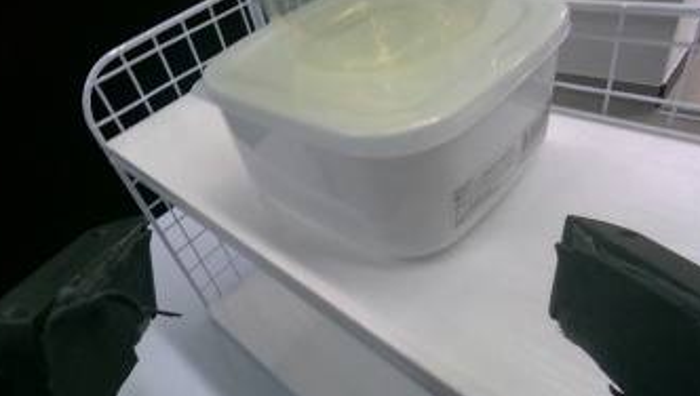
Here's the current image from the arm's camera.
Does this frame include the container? yes
